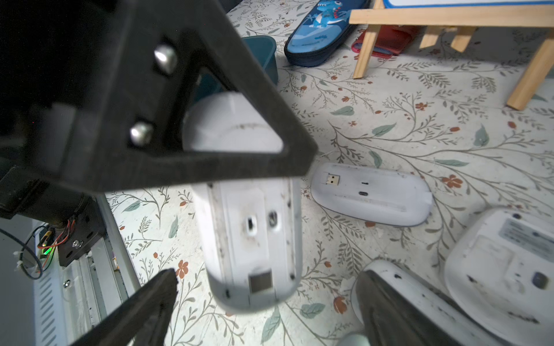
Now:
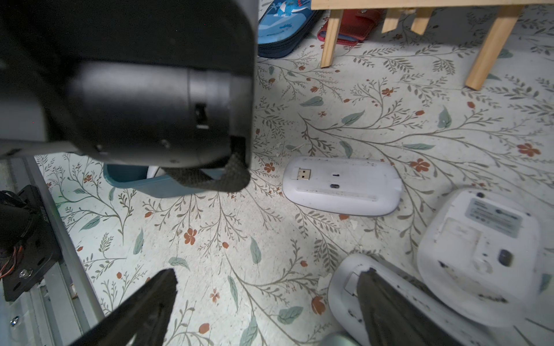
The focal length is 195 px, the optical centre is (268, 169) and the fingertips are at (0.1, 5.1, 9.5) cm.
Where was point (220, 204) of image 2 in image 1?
[249, 201]
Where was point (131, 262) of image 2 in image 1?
[166, 244]
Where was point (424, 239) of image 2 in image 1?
[453, 253]
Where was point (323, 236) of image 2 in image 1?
[348, 240]
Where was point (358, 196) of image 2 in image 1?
[386, 205]
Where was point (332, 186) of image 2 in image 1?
[361, 193]
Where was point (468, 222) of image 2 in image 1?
[501, 241]
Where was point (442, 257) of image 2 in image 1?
[471, 273]
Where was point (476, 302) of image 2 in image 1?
[505, 320]
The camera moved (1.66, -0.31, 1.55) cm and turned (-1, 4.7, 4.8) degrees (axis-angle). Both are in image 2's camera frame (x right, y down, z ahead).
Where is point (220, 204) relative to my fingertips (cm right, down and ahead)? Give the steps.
In image 1: (249, 201)
Lens distortion: small
Corrected for the turn = (249, 201) rotated by (1, -4.7, -4.8) degrees = (235, 200)
Shift in x = 235 − 220 = 15 px
Pixels from centre = 235 − 268 = -33 px
Depth = (focal length × move right − pixels from centre × move ahead) / shift = (195 × 1.66 − (-33) × 1.55) / 15 = (323.7 − (-51.15)) / 15 = 374.85 / 15 = 25.0 cm
Right of the camera ≈ -6.2 cm
Down from the camera ≈ 4.2 cm
From the fingertips = (right, down, depth) − fingertips = (-6.2, 4.2, 25.0) − (0.1, 5.1, 9.5) = (-6.3, -0.9, 15.5) cm
Is that point where the fingertips would close? no
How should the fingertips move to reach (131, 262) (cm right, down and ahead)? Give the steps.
In image 1: (166, 244)
Lens distortion: small
Corrected for the turn = (166, 244) rotated by (1, -4.7, -4.8) degrees = (152, 253)
Shift in x = 152 − 131 = 21 px
Pixels from centre = 152 − 268 = -116 px
Depth = (focal length × move right − pixels from centre × move ahead) / shift = (195 × 1.66 − (-116) × 1.55) / 21 = (323.7 − (-179.8)) / 21 = 503.5 / 21 = 24.0 cm
Right of the camera ≈ -17.0 cm
Down from the camera ≈ 10.7 cm
From the fingertips = (right, down, depth) − fingertips = (-17.0, 10.7, 24.0) − (0.1, 5.1, 9.5) = (-17.1, 5.6, 14.5) cm
Is that point where the fingertips would close? no
